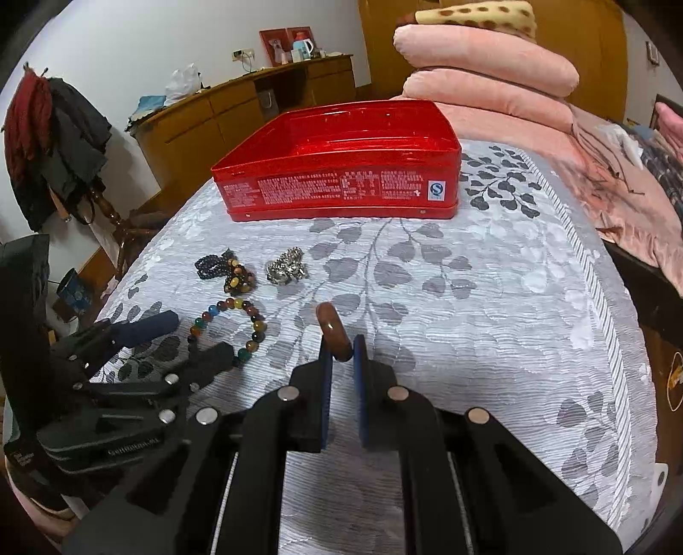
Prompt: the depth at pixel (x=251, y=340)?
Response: 168 millimeters from the camera.

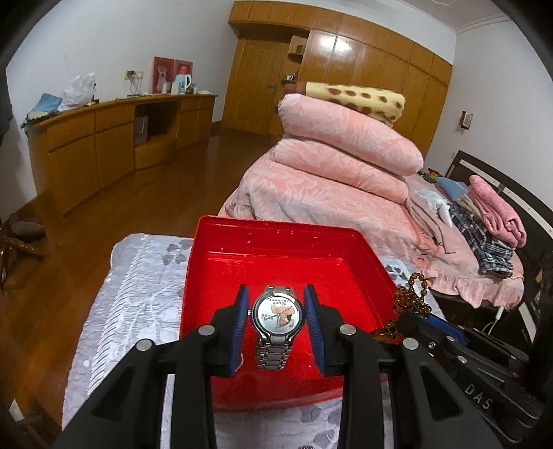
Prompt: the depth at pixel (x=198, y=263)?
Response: 252 millimeters from the camera.

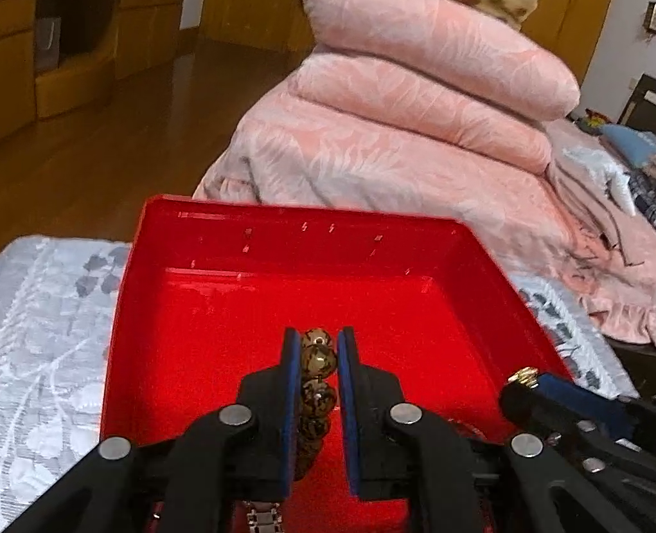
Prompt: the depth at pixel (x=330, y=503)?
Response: 184 millimeters from the camera.

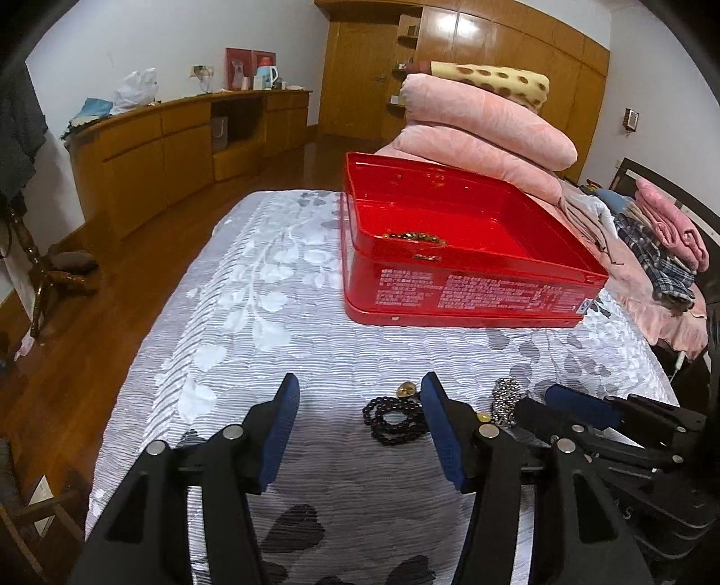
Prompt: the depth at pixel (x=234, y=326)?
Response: 172 millimeters from the camera.

